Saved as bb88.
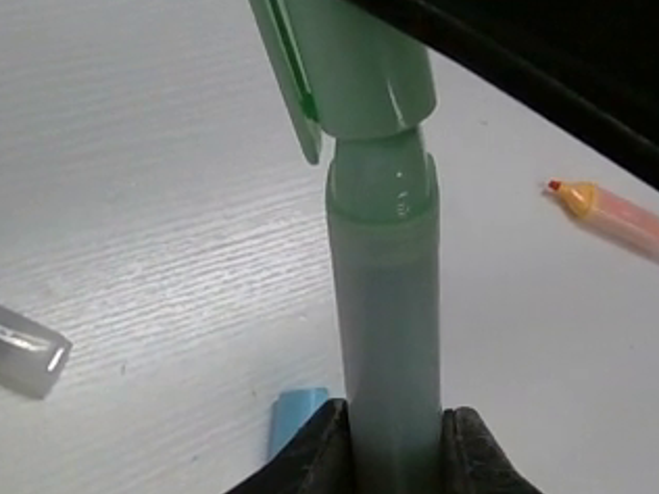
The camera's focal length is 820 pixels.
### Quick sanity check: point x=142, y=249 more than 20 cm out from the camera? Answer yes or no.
Yes

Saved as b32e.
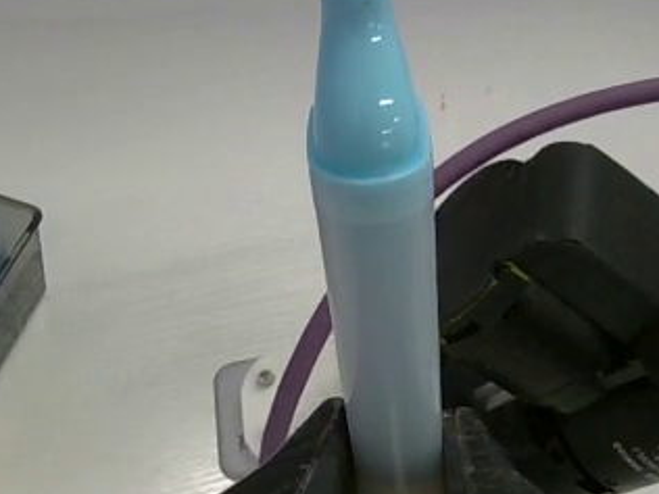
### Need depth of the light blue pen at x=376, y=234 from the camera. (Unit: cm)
9.3 cm

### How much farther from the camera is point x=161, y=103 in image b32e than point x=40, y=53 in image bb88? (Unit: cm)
15.4 cm

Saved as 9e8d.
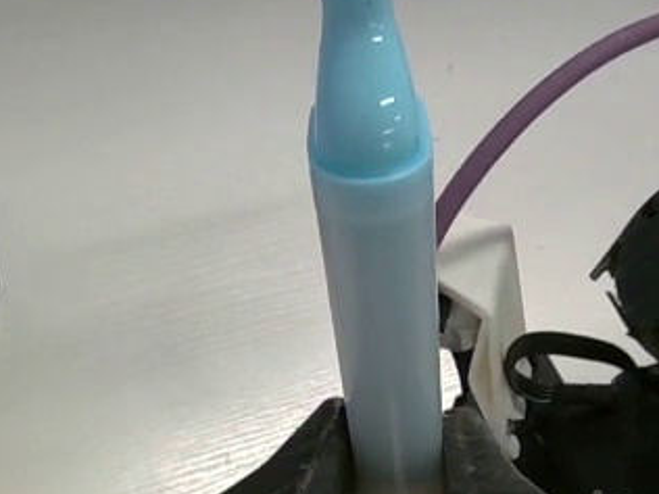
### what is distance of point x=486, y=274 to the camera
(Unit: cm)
24.0 cm

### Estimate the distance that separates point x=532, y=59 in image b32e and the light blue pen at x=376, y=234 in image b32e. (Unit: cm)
59.0 cm

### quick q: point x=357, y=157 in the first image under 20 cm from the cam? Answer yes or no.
Yes

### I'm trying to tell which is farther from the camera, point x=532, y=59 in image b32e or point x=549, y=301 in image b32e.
Point x=532, y=59 in image b32e

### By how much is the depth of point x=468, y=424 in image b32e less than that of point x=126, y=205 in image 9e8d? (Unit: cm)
36.0 cm

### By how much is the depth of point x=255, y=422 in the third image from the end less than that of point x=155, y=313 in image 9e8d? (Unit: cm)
9.2 cm

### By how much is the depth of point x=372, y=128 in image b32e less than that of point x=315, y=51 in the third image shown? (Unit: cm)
50.0 cm

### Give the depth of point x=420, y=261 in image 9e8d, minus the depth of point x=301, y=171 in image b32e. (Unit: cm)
-43.2 cm

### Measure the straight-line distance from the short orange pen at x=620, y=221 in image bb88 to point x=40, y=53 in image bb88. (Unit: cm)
31.6 cm

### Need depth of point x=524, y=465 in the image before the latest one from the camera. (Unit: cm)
26.3 cm

